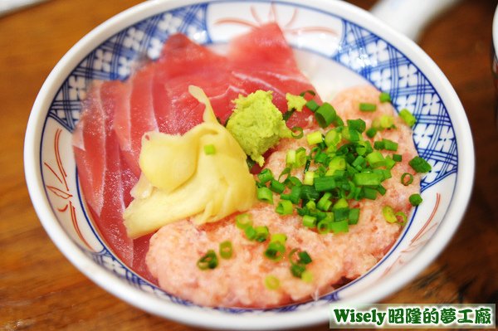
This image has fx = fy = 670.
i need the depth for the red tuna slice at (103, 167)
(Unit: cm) 23.2 cm.
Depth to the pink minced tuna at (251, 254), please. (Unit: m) 0.206 m.
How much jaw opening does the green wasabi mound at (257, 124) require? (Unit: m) 0.020 m.
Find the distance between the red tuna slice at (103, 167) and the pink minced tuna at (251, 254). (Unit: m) 0.063 m.
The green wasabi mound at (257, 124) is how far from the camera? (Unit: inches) 9.0 in.
